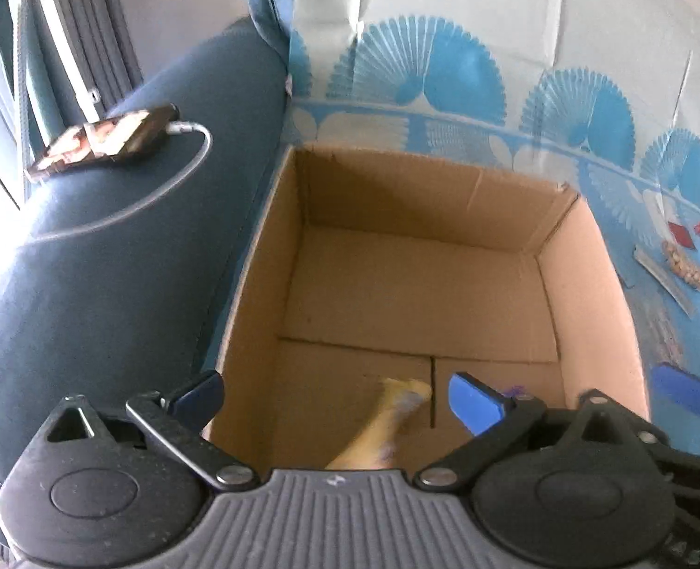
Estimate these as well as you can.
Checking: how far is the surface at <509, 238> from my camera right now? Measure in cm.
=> From the viewpoint of this photo, the surface at <509, 238> is 34.2 centimeters away.
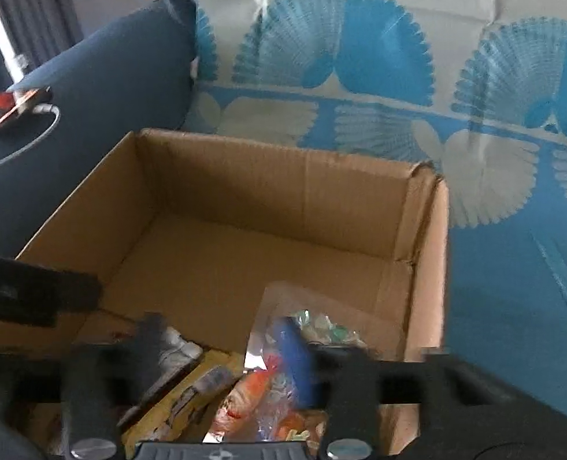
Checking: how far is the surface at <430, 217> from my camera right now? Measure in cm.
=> From the viewpoint of this photo, the surface at <430, 217> is 33.5 centimeters away.
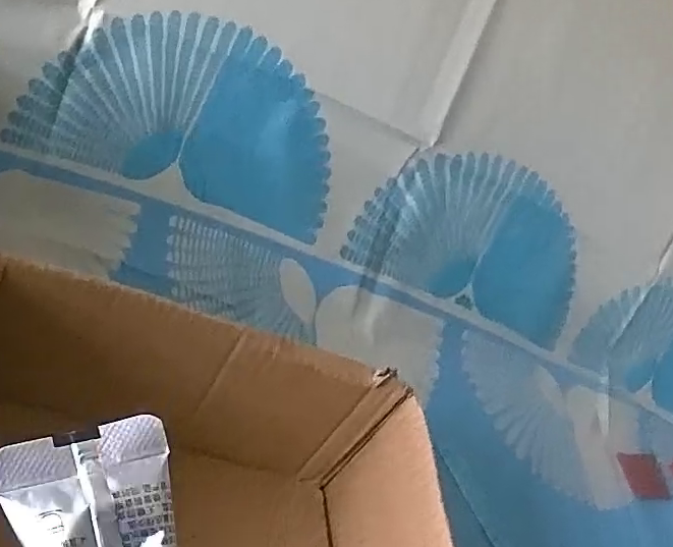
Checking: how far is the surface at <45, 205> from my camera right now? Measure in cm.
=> From the viewpoint of this photo, the surface at <45, 205> is 56.7 centimeters away.
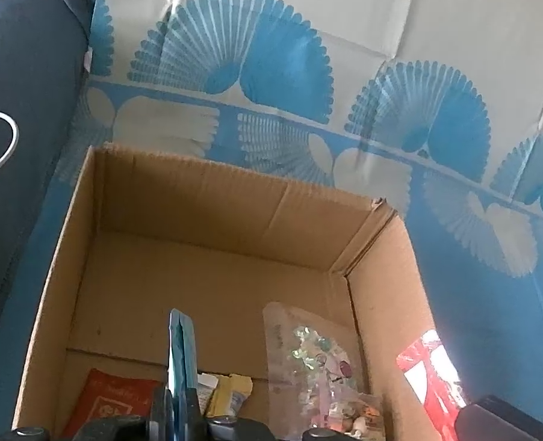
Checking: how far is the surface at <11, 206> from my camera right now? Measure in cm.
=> From the viewpoint of this photo, the surface at <11, 206> is 32.5 centimeters away.
